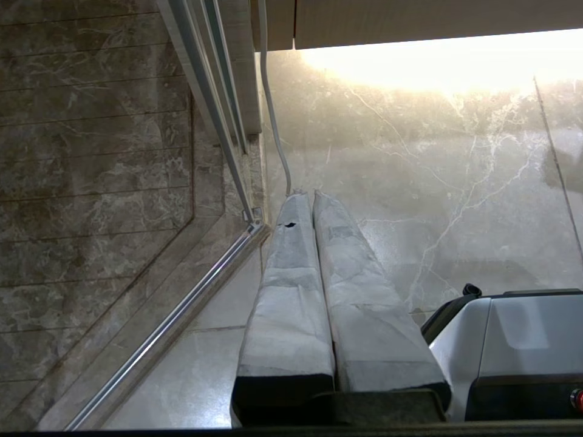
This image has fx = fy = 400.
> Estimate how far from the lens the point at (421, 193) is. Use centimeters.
74.3 centimeters
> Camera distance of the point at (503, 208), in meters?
0.742 meters
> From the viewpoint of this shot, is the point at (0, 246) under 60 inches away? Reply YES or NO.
YES
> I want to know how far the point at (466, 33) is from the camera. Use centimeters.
55.4 centimeters
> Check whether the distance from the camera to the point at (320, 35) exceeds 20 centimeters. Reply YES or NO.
YES
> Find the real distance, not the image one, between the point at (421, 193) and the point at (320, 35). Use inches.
13.5 inches
